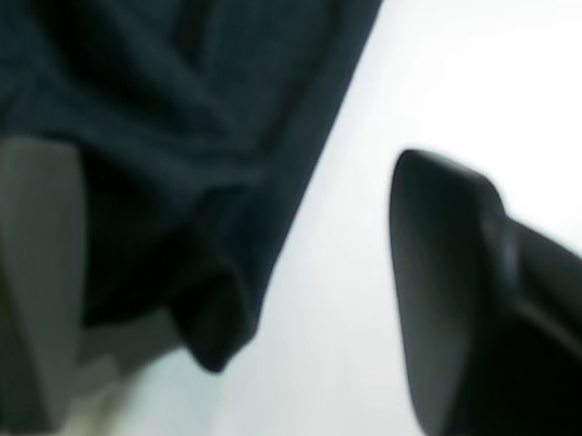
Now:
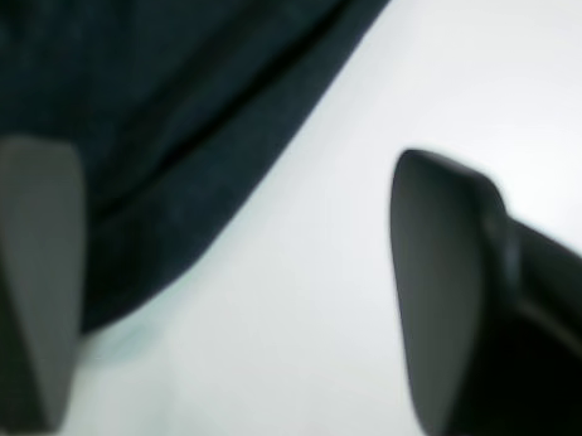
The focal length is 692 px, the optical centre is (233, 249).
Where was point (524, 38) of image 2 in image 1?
out of view
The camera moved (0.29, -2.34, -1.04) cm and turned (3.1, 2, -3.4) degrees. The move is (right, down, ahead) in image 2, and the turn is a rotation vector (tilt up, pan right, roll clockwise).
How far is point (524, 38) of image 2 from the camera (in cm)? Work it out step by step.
In image 1: out of view, so can't triangulate
Depth by eye ~ 18.8 cm
